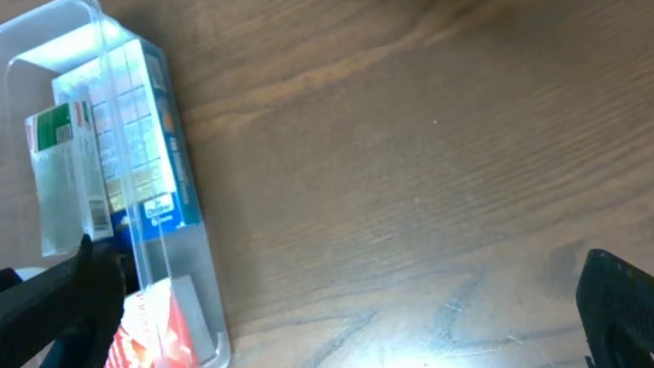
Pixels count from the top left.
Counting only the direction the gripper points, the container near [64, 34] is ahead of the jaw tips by 0.303 m.
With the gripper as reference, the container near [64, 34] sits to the left.
